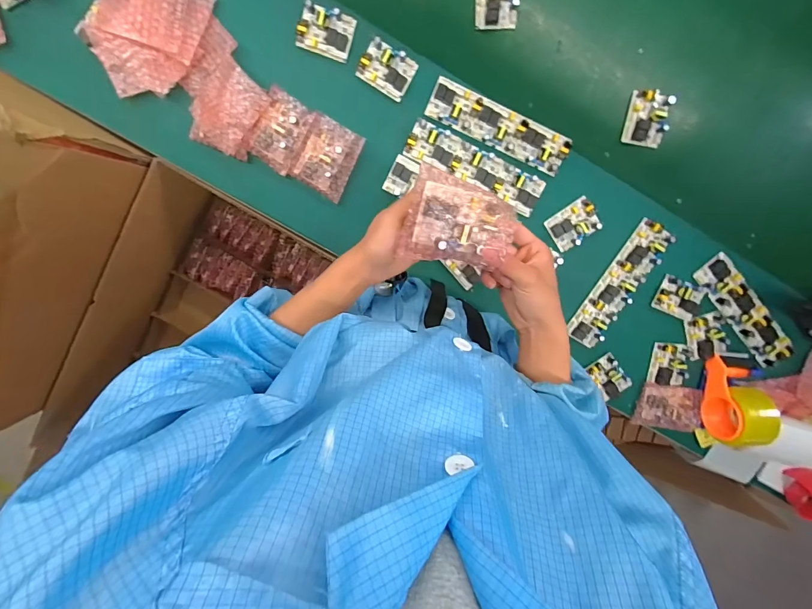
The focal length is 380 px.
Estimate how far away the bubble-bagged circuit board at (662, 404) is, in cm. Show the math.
Edge pixels: (631, 417), (700, 426)
Actual size ≈ 13.3 cm
Apparent size = √((700 − 631)² + (426 − 417)²) = 70 px
Depth = focal length × actual size ÷ apparent size = 380 × 13.3 ÷ 70 = 72.2 cm
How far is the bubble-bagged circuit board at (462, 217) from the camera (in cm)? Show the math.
Edge pixels: (411, 209), (515, 228)
Actual size ≈ 10.9 cm
Apparent size = √((515 − 411)² + (228 − 209)²) = 106 px
Depth = focal length × actual size ÷ apparent size = 380 × 10.9 ÷ 106 = 39.1 cm
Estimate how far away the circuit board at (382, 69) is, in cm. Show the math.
Edge pixels: (362, 53), (411, 83)
Actual size ≈ 9.0 cm
Apparent size = √((411 − 362)² + (83 − 53)²) = 57 px
Depth = focal length × actual size ÷ apparent size = 380 × 9.0 ÷ 57 = 60.0 cm
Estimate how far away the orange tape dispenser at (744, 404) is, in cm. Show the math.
Edge pixels: (718, 355), (719, 443)
Actual size ≈ 15.5 cm
Apparent size = √((719 − 718)² + (443 − 355)²) = 88 px
Depth = focal length × actual size ÷ apparent size = 380 × 15.5 ÷ 88 = 66.9 cm
